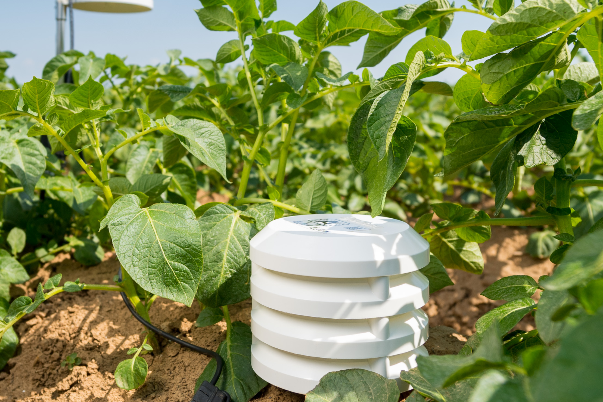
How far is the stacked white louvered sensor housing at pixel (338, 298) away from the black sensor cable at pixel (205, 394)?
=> about 4.9 inches
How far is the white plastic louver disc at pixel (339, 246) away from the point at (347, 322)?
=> about 1.8 inches
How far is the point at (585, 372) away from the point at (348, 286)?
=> about 7.6 inches
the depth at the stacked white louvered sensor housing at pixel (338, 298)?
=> about 16.1 inches
